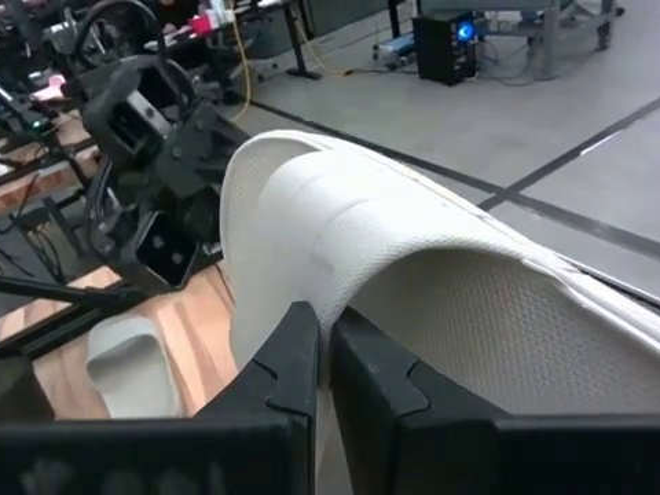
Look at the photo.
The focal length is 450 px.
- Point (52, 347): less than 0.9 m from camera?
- yes
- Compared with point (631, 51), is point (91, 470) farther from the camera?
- no
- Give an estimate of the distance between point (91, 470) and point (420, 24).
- roughly 3.95 m
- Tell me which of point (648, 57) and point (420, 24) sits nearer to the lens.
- point (648, 57)
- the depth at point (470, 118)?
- roughly 2.98 m
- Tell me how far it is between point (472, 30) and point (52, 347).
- roughly 3.51 m
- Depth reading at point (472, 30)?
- roughly 3.35 m
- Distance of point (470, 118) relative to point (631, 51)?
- roughly 1.22 m
